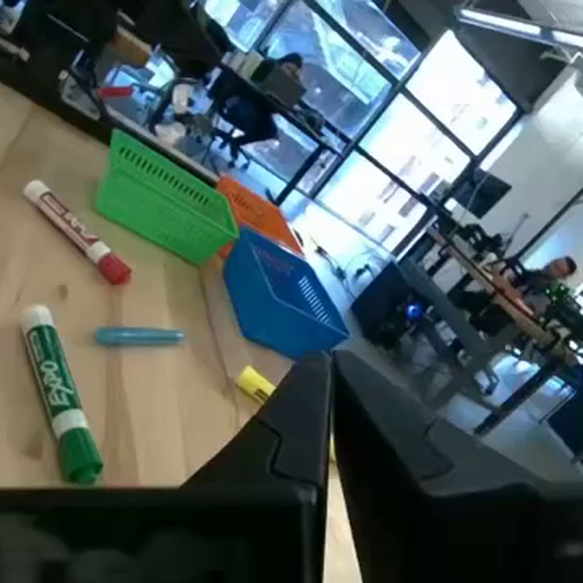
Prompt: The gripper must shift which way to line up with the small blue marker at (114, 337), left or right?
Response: left

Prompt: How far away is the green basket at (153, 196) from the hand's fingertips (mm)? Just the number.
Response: 444

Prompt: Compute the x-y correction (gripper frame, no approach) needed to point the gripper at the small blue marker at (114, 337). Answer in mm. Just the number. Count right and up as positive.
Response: (-133, -108)

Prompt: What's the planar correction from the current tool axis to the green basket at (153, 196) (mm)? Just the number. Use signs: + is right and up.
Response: (-144, -43)

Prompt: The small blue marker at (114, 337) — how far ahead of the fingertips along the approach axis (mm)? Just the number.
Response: 238

